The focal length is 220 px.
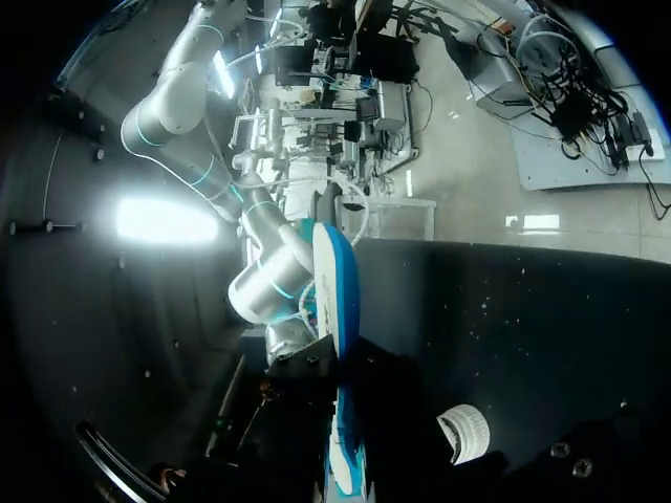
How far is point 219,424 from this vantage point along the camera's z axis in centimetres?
239.7

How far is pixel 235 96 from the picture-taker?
388.0cm

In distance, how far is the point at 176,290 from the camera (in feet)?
9.520

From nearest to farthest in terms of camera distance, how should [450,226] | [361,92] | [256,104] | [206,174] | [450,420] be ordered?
[450,420] < [206,174] < [450,226] < [361,92] < [256,104]

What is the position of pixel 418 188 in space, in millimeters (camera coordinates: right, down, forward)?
(572, -560, 1601)

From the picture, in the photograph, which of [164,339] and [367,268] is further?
[164,339]

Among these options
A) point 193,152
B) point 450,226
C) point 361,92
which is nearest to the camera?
point 193,152

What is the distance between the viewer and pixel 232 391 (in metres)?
3.463

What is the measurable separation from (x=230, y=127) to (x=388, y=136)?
4.611m

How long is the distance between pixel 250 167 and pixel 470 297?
1343 millimetres

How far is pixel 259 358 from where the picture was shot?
168.1 centimetres

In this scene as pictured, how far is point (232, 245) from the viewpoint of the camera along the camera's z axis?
518.3 cm

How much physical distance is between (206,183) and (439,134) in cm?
142.9

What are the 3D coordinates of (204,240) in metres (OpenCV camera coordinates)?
(-3.073, -0.421, 4.120)

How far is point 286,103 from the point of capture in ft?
5.112

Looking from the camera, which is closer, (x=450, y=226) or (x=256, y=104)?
(x=450, y=226)

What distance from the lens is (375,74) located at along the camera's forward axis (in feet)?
4.616

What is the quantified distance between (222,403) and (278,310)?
4.223 meters

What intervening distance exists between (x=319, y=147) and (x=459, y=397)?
391.3 cm

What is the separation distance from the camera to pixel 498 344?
0.160 m

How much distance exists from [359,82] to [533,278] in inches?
112.70

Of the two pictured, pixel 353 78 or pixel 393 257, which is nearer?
pixel 393 257

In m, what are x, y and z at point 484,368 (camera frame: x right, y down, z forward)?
(0.142, 0.111, 0.173)
